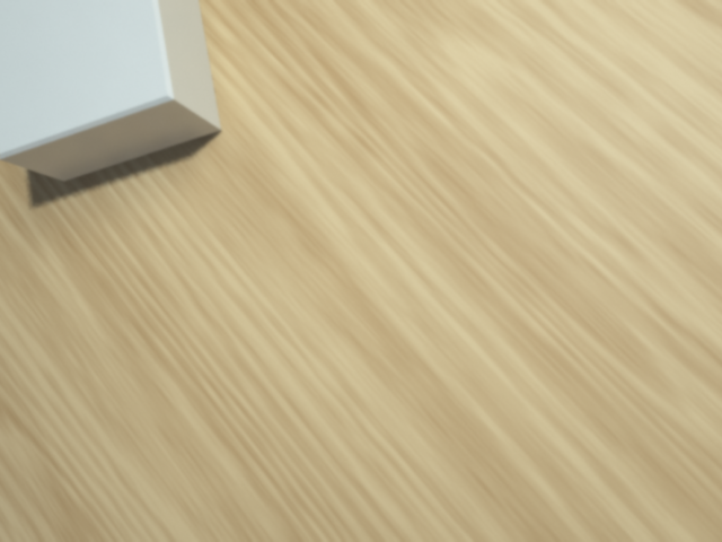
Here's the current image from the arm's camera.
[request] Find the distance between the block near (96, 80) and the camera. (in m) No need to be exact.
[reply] 0.15 metres
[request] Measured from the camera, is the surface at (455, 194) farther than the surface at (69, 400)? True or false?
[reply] False
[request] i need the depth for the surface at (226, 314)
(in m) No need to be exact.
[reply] 0.16 metres
